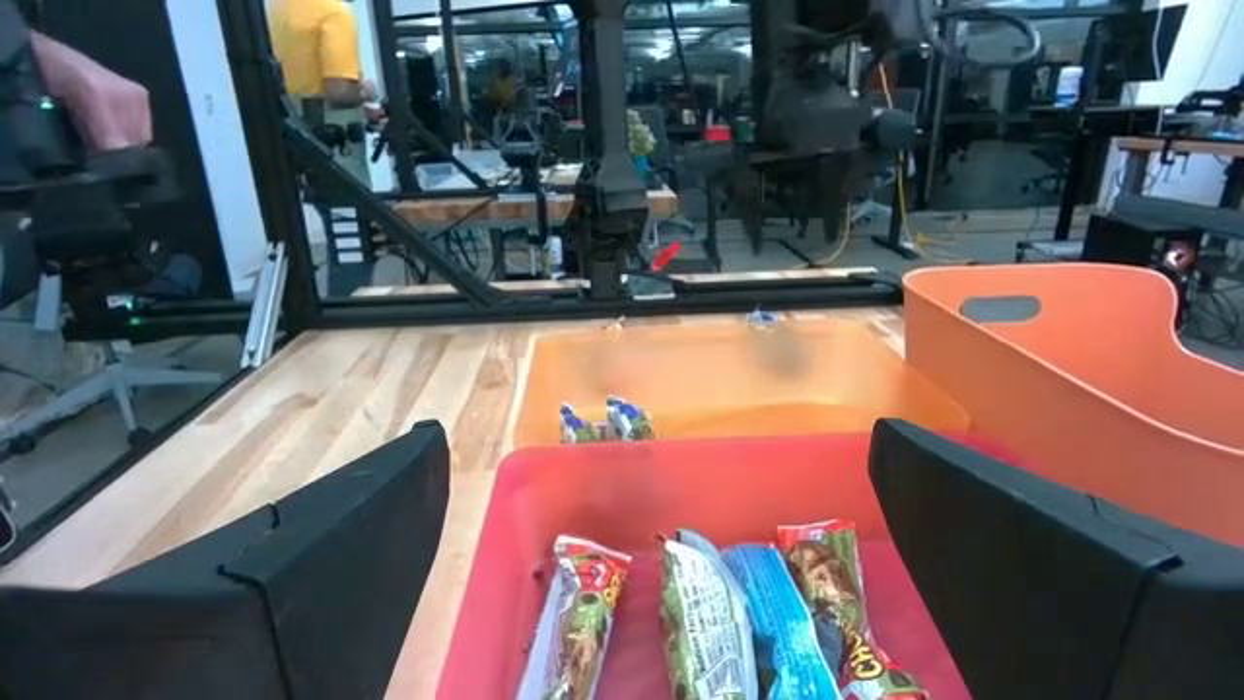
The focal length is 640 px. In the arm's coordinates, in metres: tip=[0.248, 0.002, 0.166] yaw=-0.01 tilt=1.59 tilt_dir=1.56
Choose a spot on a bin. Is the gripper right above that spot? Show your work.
Bin: at (1081, 387)
Where the gripper would land: below the picture
Offset right in the picture: about 0.175 m
Offset up in the picture: about 0.142 m
Picture right, in the arm's axes = (cos(yaw), sin(yaw)) = (cos(-0.01), sin(-0.01)) = (1.000, -0.010)
Picture up, in the arm's axes = (-sin(yaw), cos(yaw)) = (0.010, 1.000)
Move = offset right * picture right + offset up * picture up = 0.175 * (1.000, -0.010) + 0.142 * (0.010, 1.000) = (0.176, 0.140) m
Goal = tip + move = (0.248, 0.002) + (0.176, 0.140) = (0.424, 0.142) m
Distance to move = sqrt(0.176^2 + 0.140^2) = 0.225 m
Lined up (within 0.02 m)? 0.225 >= 0.02, so no
